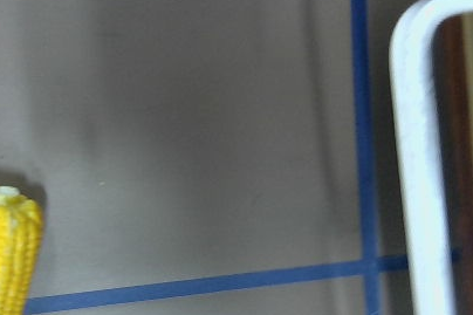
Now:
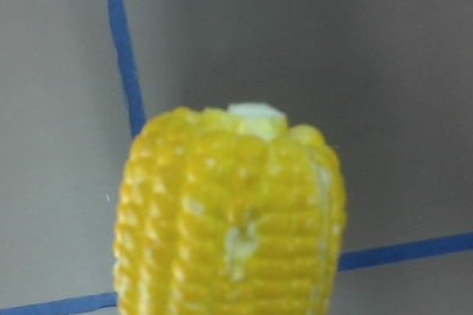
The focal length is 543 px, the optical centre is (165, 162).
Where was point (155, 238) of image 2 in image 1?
moved
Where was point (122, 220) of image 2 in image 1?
moved
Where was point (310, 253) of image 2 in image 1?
moved
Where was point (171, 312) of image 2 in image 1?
moved
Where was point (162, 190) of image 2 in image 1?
moved
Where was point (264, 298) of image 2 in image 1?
moved
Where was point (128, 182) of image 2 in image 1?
moved
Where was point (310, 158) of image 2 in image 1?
moved
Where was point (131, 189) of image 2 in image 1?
moved
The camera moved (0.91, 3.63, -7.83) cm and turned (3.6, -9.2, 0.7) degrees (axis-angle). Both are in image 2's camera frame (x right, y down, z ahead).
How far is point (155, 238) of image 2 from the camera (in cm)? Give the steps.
Same point in image 1: it moved, so can't triangulate
Estimated depth ~ 11.6 cm
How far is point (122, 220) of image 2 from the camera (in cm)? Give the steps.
Same point in image 1: it moved, so can't triangulate
Estimated depth ~ 13.1 cm
